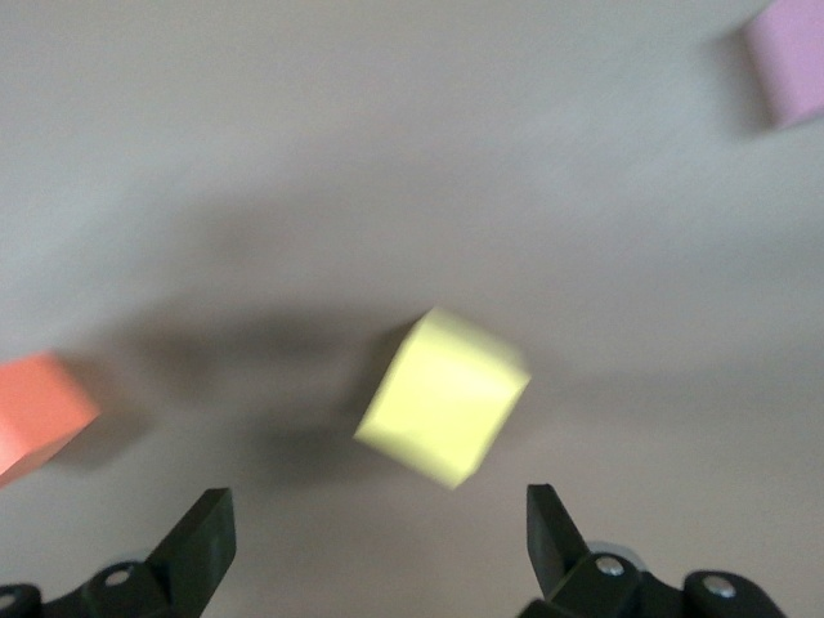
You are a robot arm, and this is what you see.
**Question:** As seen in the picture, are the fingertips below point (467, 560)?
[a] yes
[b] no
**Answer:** b

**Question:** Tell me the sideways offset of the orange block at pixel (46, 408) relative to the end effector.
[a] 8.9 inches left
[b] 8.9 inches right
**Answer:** a

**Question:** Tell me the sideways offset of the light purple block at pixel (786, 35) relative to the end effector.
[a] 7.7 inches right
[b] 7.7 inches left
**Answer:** a

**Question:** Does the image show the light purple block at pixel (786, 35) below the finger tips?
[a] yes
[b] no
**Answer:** b

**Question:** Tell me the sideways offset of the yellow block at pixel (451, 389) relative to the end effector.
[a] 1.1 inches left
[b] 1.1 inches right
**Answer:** b

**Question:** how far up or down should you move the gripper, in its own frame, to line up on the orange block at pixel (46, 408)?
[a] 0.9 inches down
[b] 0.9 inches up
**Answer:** a

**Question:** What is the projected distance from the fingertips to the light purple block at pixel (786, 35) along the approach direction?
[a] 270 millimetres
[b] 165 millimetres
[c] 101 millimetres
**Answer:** c

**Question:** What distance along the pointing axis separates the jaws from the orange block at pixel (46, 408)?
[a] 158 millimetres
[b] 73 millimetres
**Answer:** a

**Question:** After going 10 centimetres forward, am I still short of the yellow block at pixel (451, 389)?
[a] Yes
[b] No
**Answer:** b

